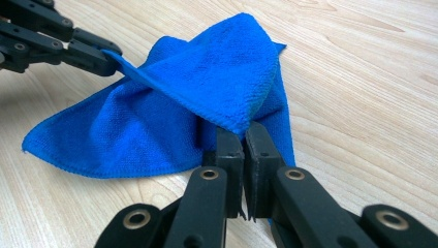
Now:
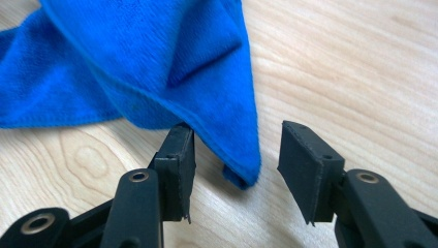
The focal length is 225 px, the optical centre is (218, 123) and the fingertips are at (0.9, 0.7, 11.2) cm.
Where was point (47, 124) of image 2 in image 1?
[130, 175]
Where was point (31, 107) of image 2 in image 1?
[118, 161]
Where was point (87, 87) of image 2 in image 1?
[157, 142]
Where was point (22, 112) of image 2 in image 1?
[111, 164]
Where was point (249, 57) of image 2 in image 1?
[288, 117]
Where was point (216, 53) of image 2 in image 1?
[264, 112]
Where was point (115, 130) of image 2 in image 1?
[181, 181]
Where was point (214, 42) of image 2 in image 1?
[264, 105]
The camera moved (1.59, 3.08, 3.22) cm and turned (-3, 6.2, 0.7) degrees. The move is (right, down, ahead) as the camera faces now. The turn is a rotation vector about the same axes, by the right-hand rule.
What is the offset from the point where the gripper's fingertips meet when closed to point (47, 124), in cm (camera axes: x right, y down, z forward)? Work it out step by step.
Match in image 1: (130, 175)
Lens distortion: small
With the camera's turn undone = (130, 175) rotated by (3, -6.2, -0.7) degrees = (102, 166)
Parallax in x = 102 - 47 = 55 px
Pixels from centre = 102 - 218 = -116 px
Depth = (focal length × move right - pixels from centre × move ahead) / parallax = (225 × 1.59 - (-116) × 3.22) / 55 = (357.75 - (-373.52)) / 55 = 731.27 / 55 = 13.3 cm
Right of the camera = (x - centre x) × depth / focal length = (47 - 218) × 13.3 / 225 = -10.1 cm
Down from the camera = (y - centre y) × depth / focal length = (124 - 123) × 13.3 / 225 = 0.1 cm
Offset = (right, down, depth) - fingertips = (-10.1, 0.1, 13.3) - (0.9, 0.7, 11.2) = (-11.0, -0.6, 2.1) cm
Would the fingertips close on that exact spot? no
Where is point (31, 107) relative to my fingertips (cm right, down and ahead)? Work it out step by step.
Match in image 1: (118, 161)
Lens distortion: small
With the camera's turn undone = (118, 161) rotated by (3, -6.2, -0.7) degrees = (89, 152)
Parallax in x = 89 - 31 = 58 px
Pixels from centre = 89 - 218 = -129 px
Depth = (focal length × move right - pixels from centre × move ahead) / parallax = (225 × 1.59 - (-129) × 3.22) / 58 = (357.75 - (-415.38)) / 58 = 773.13 / 58 = 13.3 cm
Right of the camera ≈ -11.2 cm
Down from the camera ≈ -0.9 cm
Offset = (right, down, depth) - fingertips = (-11.2, -0.9, 13.3) - (0.9, 0.7, 11.2) = (-12.1, -1.6, 2.1) cm
Would the fingertips close on that exact spot? no
